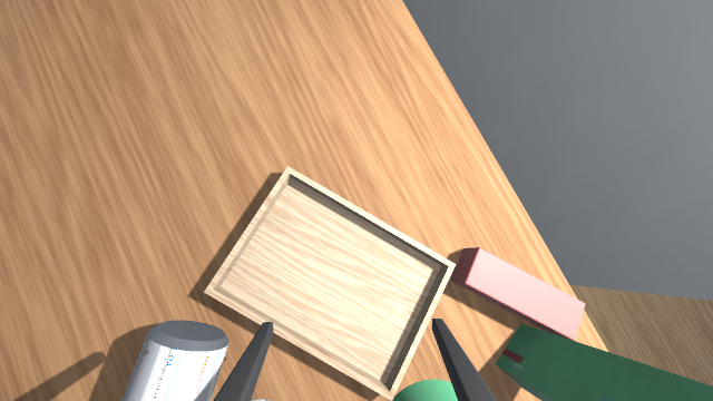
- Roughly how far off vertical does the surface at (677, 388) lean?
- 0°.
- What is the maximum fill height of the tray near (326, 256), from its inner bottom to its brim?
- 15 millimetres.
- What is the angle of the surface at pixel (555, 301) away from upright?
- 90°.
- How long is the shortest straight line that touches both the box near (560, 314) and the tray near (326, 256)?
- 9 millimetres.
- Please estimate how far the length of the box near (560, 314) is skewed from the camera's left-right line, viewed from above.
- 27°.
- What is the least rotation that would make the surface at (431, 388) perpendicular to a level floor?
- 0°.
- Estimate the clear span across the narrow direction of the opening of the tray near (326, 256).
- 108 millimetres.
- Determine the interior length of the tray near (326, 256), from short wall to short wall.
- 156 millimetres.
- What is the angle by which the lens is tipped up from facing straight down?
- 13°.
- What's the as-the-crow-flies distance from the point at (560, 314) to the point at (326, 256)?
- 200 millimetres.
